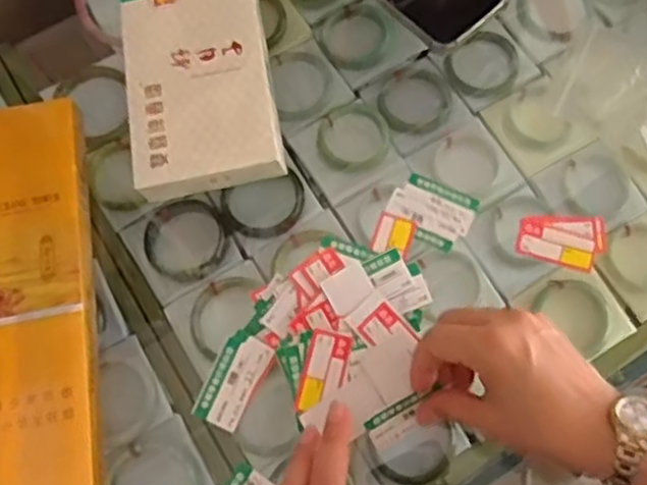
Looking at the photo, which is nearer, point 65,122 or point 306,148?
point 65,122

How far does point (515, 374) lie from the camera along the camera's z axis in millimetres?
379

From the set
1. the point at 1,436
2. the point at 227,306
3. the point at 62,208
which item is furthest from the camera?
the point at 227,306

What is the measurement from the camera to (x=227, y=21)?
530 millimetres

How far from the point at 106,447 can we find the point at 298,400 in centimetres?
18.6

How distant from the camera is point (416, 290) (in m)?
0.484

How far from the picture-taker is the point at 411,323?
18.88 inches

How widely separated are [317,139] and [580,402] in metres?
0.338

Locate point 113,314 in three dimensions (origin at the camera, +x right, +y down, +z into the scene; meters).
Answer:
(-0.171, 0.058, 0.604)

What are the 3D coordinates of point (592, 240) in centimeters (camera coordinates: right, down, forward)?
(18.7, -0.1, 49.1)

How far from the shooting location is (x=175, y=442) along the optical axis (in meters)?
0.576

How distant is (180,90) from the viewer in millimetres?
518

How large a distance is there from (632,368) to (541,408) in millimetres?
135

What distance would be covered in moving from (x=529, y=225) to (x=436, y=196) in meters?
0.068

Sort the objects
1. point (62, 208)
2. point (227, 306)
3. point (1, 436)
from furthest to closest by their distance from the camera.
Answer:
point (227, 306)
point (62, 208)
point (1, 436)

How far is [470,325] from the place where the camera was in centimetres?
40.0

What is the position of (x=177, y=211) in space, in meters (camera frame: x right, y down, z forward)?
(-0.122, -0.026, 0.615)

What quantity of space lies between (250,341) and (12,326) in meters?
0.150

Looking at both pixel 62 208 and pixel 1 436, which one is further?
pixel 62 208

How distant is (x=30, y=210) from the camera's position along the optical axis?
50.0 cm

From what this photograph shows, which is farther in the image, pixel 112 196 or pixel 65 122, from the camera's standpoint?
pixel 112 196

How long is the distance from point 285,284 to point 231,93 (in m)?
0.142

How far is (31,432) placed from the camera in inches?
17.96
